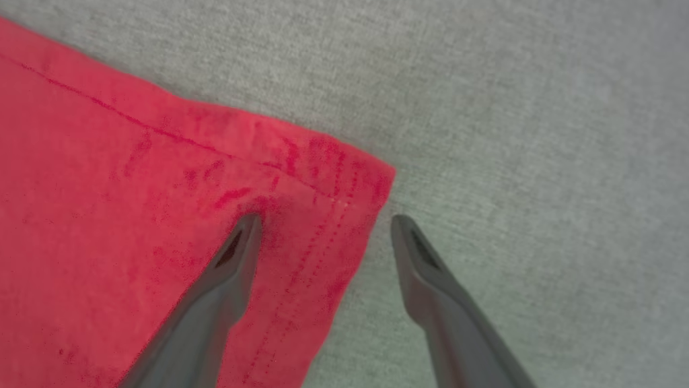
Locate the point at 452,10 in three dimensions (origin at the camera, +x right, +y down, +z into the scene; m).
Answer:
(0.036, -0.062, 0.114)

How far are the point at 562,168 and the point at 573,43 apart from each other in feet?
0.14

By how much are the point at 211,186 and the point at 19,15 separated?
8.1 centimetres

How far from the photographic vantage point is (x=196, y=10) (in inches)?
4.00

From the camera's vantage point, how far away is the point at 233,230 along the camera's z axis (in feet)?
0.31

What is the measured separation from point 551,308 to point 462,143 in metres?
0.07

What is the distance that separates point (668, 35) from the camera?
0.418 feet

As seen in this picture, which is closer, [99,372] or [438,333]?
[438,333]

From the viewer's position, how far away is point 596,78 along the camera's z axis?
0.12 meters

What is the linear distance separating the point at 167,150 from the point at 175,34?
37 millimetres

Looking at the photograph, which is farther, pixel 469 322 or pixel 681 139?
pixel 681 139

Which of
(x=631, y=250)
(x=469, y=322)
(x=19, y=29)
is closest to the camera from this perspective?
(x=469, y=322)

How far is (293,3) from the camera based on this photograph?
106 mm

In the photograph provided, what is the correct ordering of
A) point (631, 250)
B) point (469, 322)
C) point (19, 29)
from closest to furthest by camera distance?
point (469, 322)
point (19, 29)
point (631, 250)

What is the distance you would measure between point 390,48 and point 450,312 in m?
0.08

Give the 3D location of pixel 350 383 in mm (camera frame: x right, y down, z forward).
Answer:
(2, 69, 117)

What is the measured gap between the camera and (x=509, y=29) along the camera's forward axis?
0.12 m

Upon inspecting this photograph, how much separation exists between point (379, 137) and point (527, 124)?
53 millimetres

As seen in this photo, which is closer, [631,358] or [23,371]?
[23,371]

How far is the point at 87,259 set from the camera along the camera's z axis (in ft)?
0.33

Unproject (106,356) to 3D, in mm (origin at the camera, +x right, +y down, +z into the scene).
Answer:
(-80, 55, 102)

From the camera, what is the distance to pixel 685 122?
0.425 feet

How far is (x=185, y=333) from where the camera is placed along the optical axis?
0.211ft
